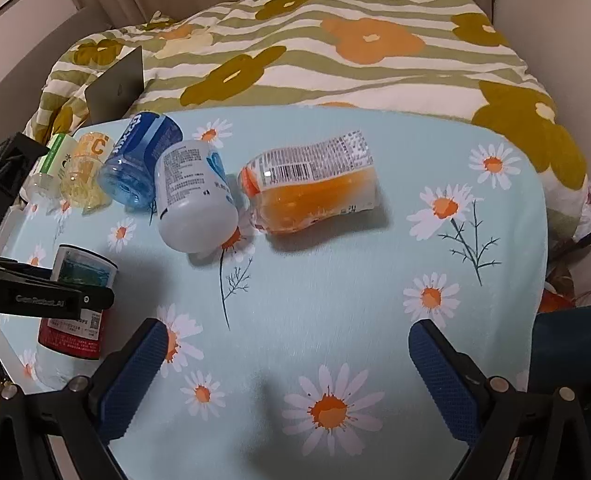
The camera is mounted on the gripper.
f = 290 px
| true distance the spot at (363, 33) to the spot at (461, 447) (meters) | 0.883 |
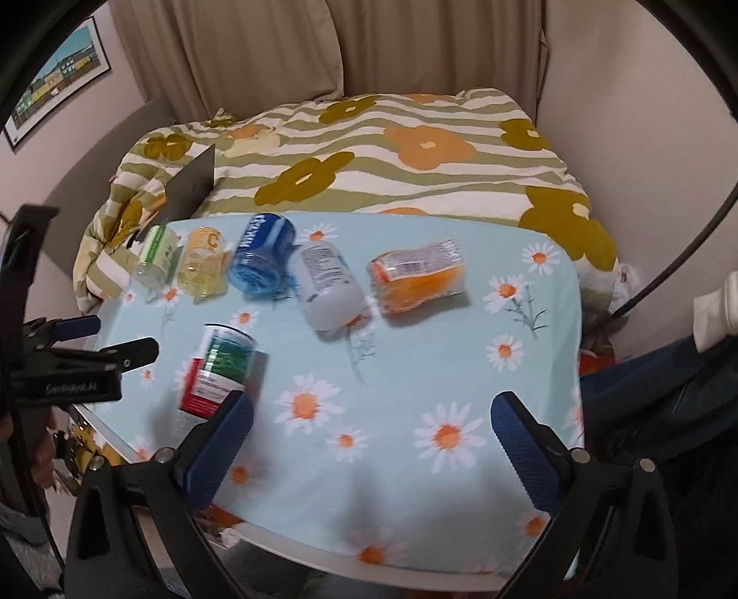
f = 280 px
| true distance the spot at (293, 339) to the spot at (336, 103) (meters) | 1.244 |
